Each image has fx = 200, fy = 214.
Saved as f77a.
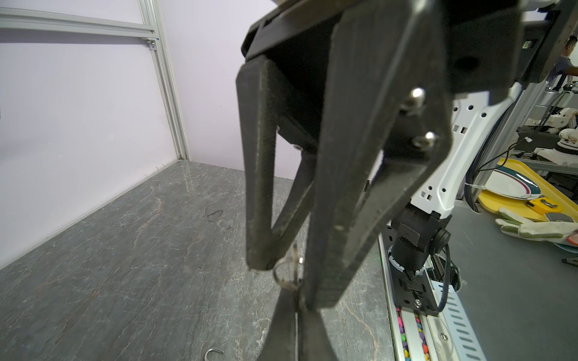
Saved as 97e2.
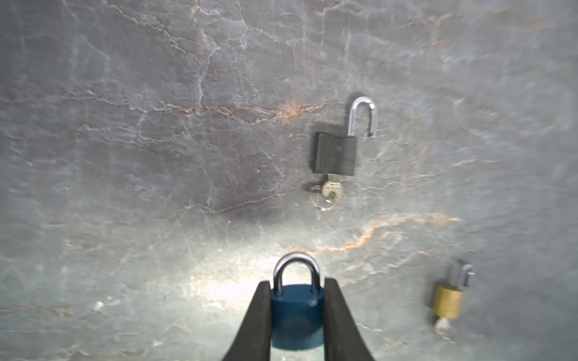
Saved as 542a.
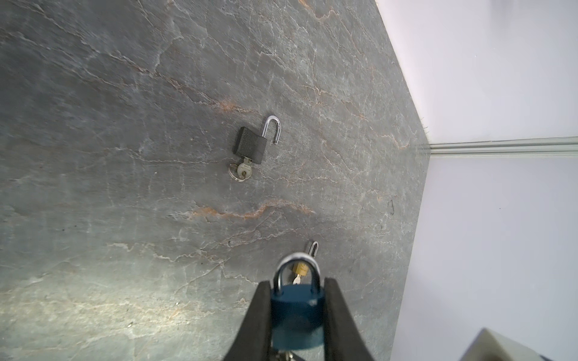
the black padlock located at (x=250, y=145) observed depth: 0.212 m.
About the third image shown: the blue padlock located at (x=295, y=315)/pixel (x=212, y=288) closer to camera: The blue padlock located at (x=295, y=315).
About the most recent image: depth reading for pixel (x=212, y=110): 0.197 m.
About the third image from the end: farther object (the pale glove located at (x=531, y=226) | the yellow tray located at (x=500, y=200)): The yellow tray.
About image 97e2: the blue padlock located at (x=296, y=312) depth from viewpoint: 0.076 m.
